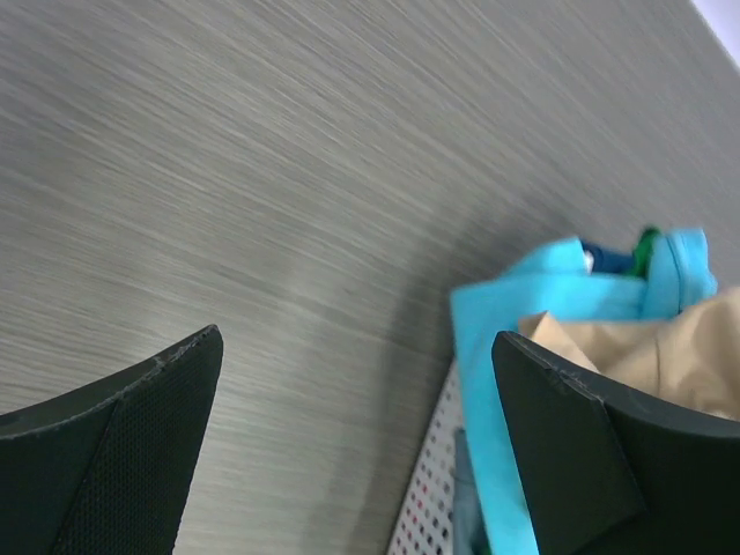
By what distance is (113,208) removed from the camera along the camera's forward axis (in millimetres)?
244

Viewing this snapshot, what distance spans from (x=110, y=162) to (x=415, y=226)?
7.88 inches

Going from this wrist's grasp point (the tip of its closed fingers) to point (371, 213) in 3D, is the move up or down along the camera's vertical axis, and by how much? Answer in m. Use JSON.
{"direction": "up", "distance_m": 0.065}

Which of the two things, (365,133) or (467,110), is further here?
(467,110)

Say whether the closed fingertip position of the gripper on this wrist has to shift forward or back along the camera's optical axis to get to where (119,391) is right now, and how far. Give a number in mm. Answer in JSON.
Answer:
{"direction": "back", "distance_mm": 60}

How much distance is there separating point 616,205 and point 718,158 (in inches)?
8.46

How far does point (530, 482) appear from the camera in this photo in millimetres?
117

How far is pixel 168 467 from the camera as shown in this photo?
10.6cm

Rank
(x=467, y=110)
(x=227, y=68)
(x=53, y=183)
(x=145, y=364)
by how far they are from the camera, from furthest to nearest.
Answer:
(x=467, y=110)
(x=227, y=68)
(x=53, y=183)
(x=145, y=364)

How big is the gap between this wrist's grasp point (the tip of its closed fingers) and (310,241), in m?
0.161

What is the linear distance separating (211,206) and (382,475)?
0.228 meters

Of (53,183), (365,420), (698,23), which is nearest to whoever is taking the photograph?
(53,183)

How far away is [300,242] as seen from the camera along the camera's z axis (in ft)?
0.973

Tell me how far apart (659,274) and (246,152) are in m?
0.289

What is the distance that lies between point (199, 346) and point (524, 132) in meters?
0.349

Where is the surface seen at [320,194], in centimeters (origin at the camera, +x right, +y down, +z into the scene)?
(-3.3, -5.6, 30.2)

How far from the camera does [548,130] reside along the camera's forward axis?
403mm

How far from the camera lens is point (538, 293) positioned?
0.286 metres

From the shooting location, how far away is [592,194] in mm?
438

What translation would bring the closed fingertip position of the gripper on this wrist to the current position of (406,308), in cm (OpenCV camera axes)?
(3.0, 0.3, 19.0)

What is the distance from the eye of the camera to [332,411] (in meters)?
0.315

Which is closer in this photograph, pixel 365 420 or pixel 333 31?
pixel 333 31

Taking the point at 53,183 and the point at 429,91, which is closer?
the point at 53,183

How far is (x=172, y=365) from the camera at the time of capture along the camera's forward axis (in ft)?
0.356

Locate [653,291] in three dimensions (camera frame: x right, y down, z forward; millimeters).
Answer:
(195, 8, 311)

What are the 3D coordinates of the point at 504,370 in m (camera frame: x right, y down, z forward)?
(0.040, 0.027, 0.137)

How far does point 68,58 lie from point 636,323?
0.362 metres
